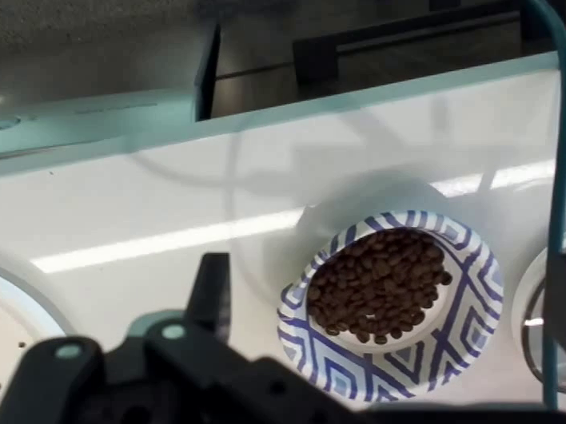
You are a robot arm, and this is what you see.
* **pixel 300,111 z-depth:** 37.3 centimetres.
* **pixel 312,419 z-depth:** 8.5 centimetres.
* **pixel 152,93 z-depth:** 47.1 centimetres.
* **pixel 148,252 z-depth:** 39.0 centimetres.
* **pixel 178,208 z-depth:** 37.9 centimetres.
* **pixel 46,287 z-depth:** 39.3 centimetres.
